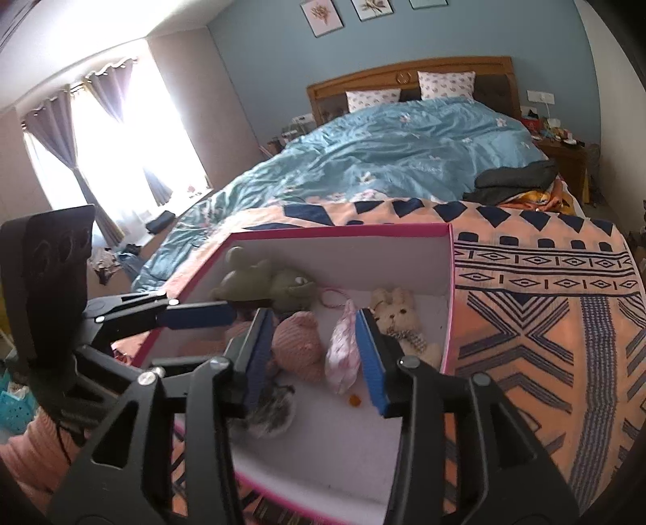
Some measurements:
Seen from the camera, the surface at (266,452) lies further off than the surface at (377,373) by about 111 mm.
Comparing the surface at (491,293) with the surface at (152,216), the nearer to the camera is the surface at (491,293).
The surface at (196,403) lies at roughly 57 mm from the camera.
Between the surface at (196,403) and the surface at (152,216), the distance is 2639 mm.
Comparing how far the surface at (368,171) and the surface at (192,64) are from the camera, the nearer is the surface at (368,171).
